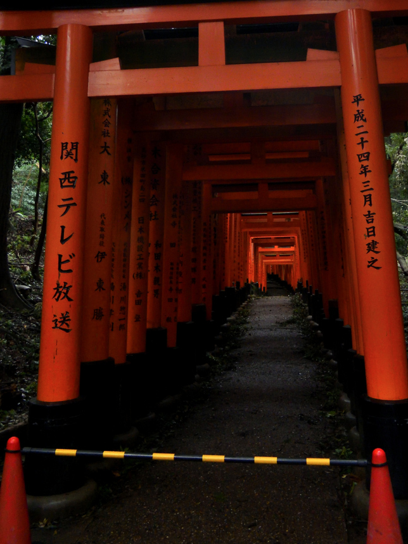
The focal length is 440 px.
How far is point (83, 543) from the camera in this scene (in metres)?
2.80

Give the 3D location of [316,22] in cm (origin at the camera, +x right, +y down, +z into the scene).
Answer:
(116, -256, 463)

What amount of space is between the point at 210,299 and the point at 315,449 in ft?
19.4

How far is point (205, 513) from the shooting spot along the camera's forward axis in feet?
10.4

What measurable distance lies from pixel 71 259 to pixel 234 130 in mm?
3464

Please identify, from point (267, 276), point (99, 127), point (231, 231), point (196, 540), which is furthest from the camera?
point (267, 276)

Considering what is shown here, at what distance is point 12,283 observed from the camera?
730 cm

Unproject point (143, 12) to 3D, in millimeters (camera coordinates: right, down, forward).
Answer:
(-510, -2178, 3739)

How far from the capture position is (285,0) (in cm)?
365

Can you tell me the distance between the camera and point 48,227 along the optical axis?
11.5 ft

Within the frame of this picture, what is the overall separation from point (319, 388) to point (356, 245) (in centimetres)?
393

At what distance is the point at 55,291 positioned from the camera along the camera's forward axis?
3448 millimetres

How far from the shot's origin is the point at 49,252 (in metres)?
3.50

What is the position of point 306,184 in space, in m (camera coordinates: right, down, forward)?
(2.44, -2.09, 10.65)

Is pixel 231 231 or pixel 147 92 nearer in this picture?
pixel 147 92

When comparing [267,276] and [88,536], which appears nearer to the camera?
[88,536]

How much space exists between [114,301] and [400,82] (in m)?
3.27

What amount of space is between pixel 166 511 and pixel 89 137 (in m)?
3.03

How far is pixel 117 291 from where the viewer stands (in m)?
4.64

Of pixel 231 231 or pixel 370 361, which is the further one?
pixel 231 231

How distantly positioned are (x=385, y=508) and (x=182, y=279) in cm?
533

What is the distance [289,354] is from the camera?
941 centimetres

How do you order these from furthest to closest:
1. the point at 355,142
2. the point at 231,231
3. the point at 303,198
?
the point at 231,231 → the point at 303,198 → the point at 355,142
